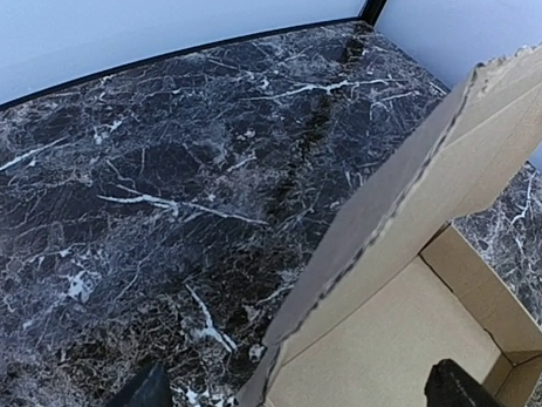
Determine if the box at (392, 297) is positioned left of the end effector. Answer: no
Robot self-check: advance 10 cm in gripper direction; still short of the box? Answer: yes
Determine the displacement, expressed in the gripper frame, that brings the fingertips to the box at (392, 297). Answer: right: 9.5 cm, then down: 18.5 cm, then forward: 24.1 cm
